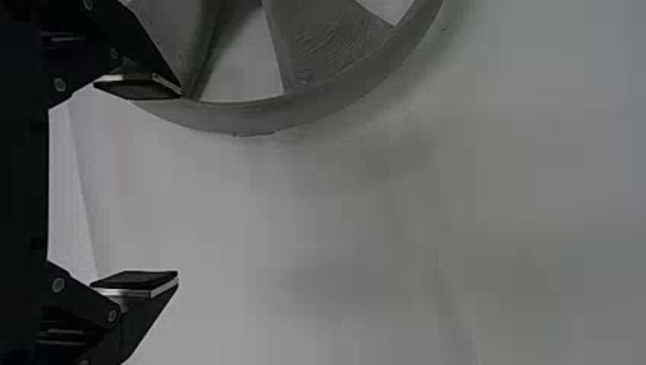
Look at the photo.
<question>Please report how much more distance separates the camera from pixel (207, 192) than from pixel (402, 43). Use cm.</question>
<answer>4.6 centimeters, approximately.</answer>
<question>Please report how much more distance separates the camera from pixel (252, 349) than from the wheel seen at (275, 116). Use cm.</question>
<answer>3.2 centimeters, approximately.</answer>
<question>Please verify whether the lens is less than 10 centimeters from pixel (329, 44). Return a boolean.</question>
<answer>False</answer>
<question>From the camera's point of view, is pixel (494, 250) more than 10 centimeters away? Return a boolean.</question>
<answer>True</answer>
